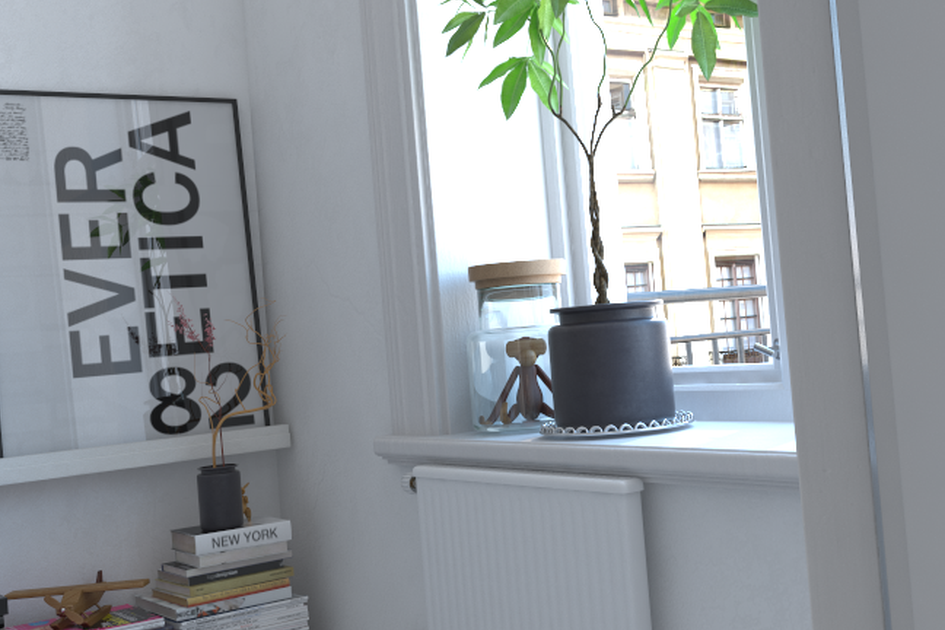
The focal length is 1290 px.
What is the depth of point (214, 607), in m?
3.013
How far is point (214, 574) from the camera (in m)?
3.013
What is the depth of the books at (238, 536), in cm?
301.0
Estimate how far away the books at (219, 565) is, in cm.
300.6
